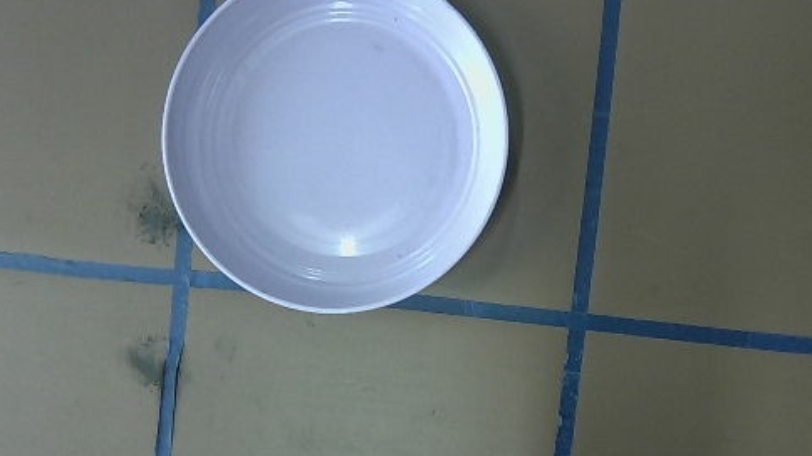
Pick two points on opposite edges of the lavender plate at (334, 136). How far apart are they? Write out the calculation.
Physical span ~ 19.9 cm
Edge pixels: (161, 137), (509, 137)
Span in the image = 509 - 161 = 348 px
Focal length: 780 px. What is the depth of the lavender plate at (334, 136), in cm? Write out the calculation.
Distance = focal length * physical span / span in the image = 780 * 19.9 / 348 = 44.6 cm
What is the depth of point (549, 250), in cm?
45.4
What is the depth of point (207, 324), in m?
0.469
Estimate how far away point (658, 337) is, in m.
0.450
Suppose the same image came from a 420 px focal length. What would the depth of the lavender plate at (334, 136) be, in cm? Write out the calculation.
Distance = focal length * physical span / span in the image = 420 * 19.9 / 348 = 24.0 cm
